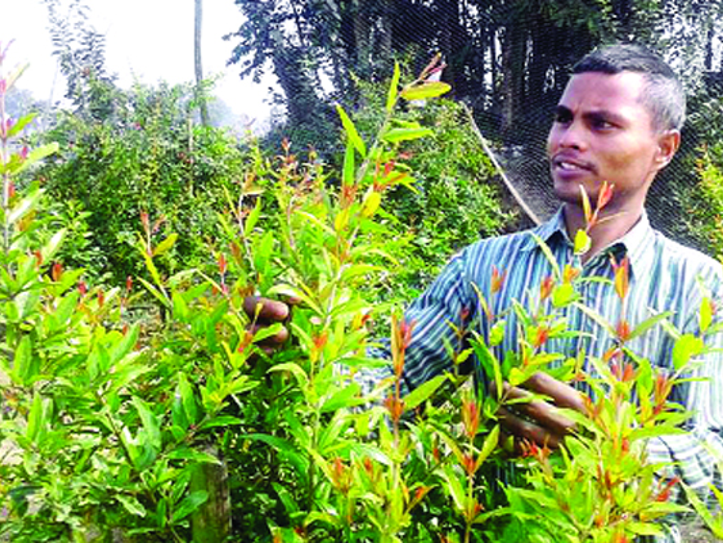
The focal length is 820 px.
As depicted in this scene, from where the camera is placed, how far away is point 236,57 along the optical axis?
1169 cm

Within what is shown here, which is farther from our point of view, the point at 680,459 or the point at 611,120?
the point at 611,120

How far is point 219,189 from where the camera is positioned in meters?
6.19

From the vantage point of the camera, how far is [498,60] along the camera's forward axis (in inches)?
440

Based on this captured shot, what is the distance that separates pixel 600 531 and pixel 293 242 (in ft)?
1.50

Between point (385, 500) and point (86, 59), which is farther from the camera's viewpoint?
point (86, 59)

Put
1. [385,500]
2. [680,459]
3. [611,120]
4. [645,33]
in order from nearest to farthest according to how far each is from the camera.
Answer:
[385,500] < [680,459] < [611,120] < [645,33]

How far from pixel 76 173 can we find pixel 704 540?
474cm

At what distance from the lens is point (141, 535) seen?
3.16 feet

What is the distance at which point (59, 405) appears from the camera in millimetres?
922

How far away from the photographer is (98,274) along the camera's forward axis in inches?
204

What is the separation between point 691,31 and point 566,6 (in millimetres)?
1541

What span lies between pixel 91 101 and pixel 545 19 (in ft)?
19.8

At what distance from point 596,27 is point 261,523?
32.4 feet

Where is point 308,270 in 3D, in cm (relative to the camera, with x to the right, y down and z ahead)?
(-6, 0, 94)

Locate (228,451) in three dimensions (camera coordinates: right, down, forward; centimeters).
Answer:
(-17, 23, 107)

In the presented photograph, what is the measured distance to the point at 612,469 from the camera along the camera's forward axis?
2.52 feet

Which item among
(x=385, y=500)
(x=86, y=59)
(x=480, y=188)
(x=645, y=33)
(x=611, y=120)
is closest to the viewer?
(x=385, y=500)

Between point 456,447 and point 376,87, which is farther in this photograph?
point 376,87

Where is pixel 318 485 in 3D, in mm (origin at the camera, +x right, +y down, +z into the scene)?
(-48, 238, 916)

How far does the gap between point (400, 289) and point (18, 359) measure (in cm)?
322

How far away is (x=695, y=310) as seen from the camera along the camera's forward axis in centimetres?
118

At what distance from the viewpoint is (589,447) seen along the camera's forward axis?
856 millimetres
